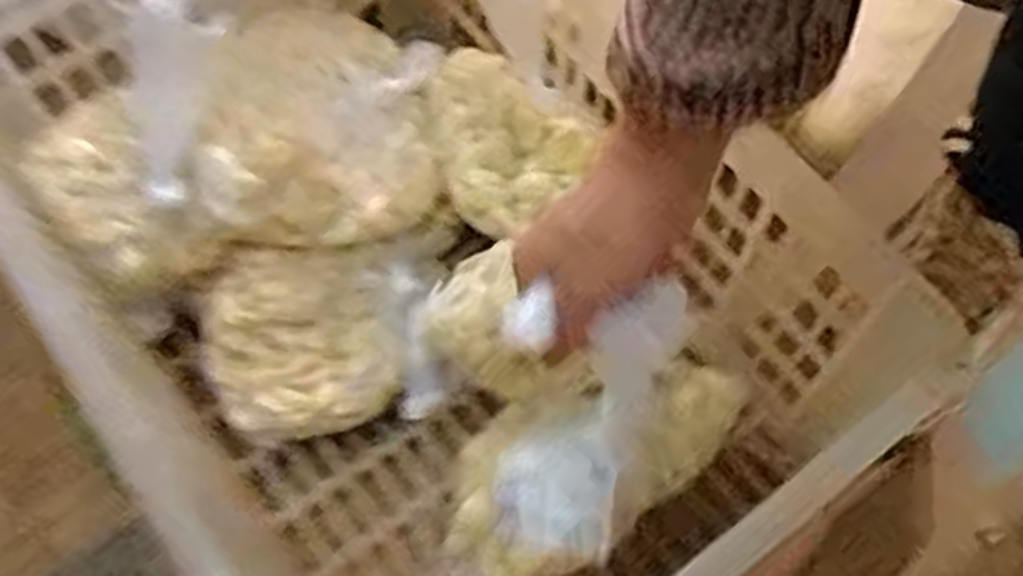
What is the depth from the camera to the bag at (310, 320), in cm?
62.9
